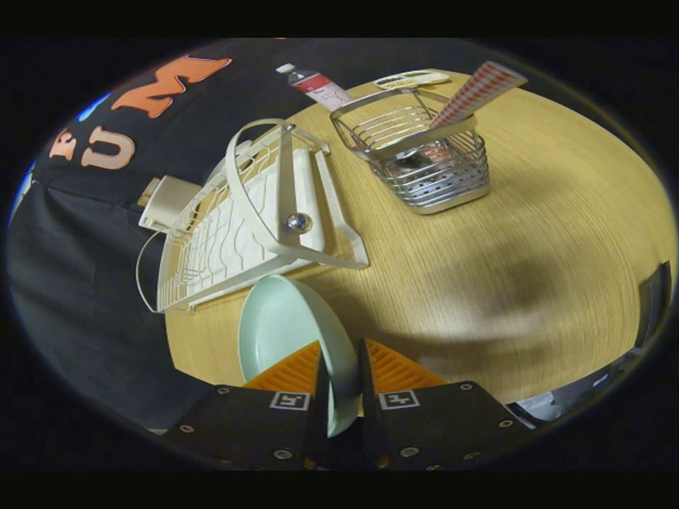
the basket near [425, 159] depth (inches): 7
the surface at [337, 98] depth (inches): 13
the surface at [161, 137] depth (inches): 20
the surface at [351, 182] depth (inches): 10
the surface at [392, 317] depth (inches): 7
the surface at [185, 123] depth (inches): 20
